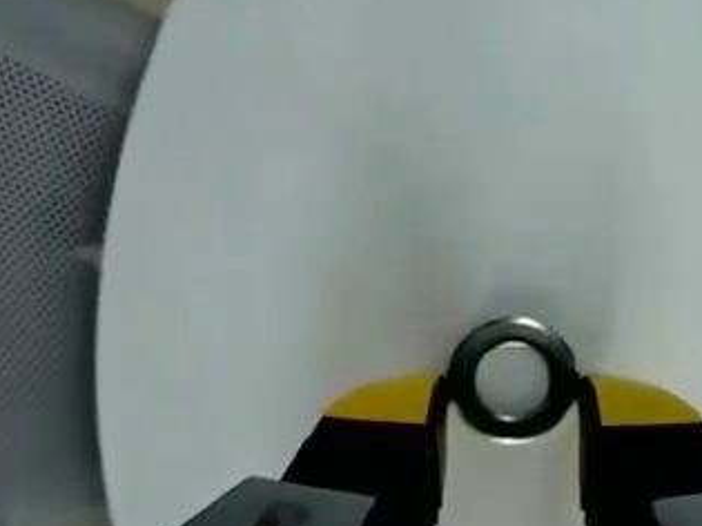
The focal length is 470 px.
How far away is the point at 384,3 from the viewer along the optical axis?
145 millimetres

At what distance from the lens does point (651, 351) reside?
0.110m

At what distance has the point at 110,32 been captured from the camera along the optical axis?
0.174 meters

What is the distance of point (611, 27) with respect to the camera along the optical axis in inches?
4.68

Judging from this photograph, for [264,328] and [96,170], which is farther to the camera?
[96,170]

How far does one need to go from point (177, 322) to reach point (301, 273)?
5.3cm

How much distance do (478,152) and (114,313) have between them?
0.148 m

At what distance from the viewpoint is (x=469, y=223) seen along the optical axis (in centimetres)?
12.9

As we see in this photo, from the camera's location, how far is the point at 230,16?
0.544 feet

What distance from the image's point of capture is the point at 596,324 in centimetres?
11.6

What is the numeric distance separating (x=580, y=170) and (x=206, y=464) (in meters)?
0.157

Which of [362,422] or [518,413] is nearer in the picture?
[362,422]

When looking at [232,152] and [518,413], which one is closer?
[518,413]

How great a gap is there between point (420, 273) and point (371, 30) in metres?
0.082

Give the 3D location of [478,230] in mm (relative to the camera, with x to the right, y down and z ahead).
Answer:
(35, -9, 129)

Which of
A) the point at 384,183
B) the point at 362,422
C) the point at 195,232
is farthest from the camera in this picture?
the point at 195,232

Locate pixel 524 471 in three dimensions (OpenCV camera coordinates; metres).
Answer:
(0.044, 0.061, 0.120)

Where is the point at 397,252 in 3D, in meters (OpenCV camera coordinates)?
(0.013, -0.003, 0.136)

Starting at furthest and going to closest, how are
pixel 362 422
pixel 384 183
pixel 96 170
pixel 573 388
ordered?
pixel 96 170 > pixel 384 183 > pixel 573 388 > pixel 362 422

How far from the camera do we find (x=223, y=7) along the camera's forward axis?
0.550ft

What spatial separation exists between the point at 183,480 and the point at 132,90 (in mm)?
158

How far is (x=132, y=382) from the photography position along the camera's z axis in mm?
165

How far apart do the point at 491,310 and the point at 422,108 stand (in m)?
0.064
